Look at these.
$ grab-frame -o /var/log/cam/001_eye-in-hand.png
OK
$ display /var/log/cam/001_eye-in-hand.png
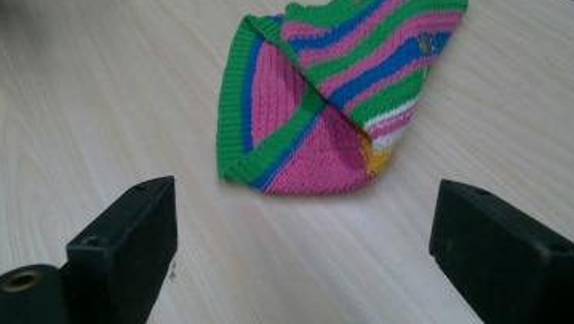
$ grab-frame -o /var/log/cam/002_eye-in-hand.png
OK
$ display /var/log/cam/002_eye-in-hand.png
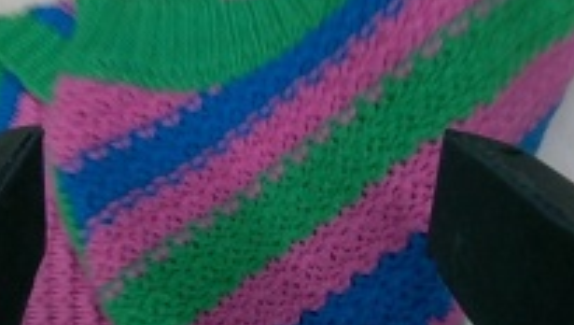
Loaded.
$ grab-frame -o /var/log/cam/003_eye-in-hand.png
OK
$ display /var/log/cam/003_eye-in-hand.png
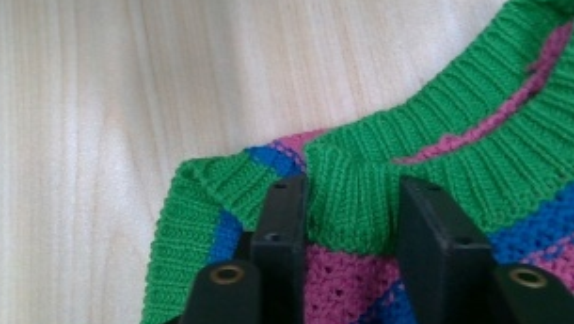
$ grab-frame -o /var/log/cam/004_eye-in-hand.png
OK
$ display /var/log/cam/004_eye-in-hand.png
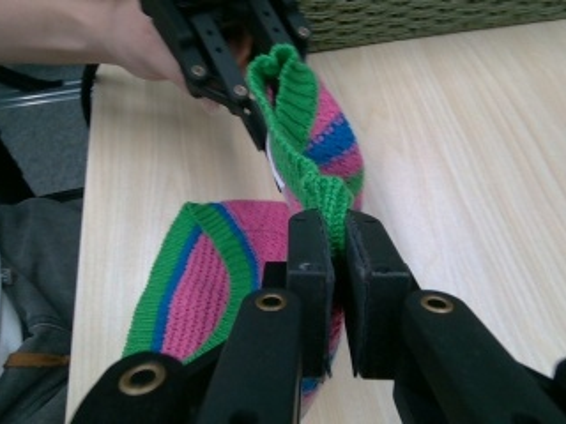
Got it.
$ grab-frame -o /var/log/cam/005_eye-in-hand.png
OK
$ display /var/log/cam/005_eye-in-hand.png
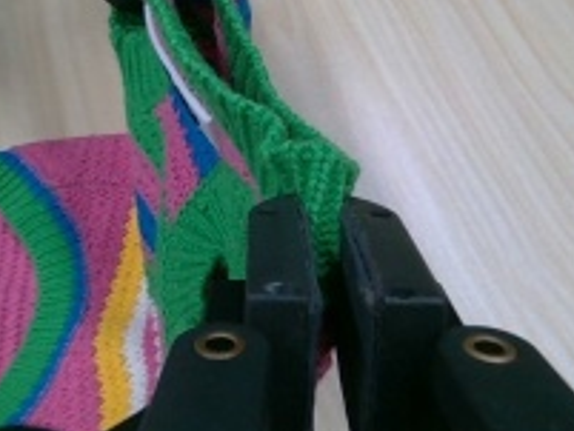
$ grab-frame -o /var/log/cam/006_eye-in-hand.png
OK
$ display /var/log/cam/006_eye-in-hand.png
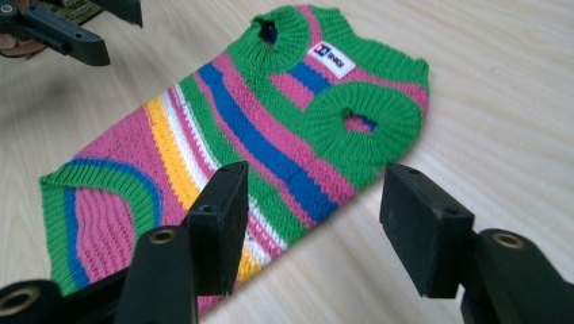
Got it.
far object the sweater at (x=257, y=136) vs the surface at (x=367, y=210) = the sweater at (x=257, y=136)
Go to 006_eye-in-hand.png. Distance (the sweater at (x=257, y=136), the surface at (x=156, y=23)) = 20.1 cm
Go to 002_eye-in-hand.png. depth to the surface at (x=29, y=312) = 15.0 cm
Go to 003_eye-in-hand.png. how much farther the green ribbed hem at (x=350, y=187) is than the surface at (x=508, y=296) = 4.0 cm
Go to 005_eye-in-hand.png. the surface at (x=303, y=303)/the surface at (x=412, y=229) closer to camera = the surface at (x=303, y=303)
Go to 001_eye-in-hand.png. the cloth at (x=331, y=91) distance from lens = 21.8 cm
